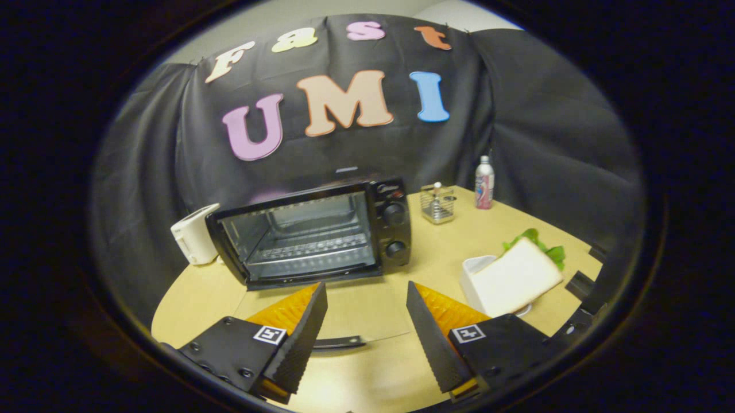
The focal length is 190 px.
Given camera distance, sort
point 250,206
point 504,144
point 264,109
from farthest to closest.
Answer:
point 504,144 → point 264,109 → point 250,206

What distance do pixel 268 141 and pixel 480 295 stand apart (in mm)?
857

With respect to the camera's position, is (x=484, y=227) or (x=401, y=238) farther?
(x=484, y=227)

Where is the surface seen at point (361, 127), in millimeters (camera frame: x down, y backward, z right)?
(-400, -685, -42)

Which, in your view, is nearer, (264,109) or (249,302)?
(249,302)

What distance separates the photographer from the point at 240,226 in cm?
30.7

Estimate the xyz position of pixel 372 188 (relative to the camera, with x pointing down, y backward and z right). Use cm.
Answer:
(-4.3, -27.4, 0.2)

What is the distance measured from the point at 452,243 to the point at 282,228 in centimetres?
44.3

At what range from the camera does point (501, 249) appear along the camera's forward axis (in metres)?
0.352

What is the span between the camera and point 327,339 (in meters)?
0.192

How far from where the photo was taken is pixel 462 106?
2.282 ft

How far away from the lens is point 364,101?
2.093 ft

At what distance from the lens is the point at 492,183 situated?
51.4 centimetres

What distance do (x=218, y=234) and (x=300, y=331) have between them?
11.00 inches

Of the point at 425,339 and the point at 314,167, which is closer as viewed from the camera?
the point at 425,339

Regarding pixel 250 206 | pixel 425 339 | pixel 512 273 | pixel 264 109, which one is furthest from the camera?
pixel 264 109

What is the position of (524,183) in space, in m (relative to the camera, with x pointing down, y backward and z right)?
(-0.194, -0.765, 0.836)

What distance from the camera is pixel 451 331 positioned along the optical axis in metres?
0.065

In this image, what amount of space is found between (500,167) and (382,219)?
98.6cm

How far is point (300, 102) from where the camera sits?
0.592m

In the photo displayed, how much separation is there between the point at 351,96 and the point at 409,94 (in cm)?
25.5

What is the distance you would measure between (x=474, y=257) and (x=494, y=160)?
34.22 inches

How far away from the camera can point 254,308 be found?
0.258m
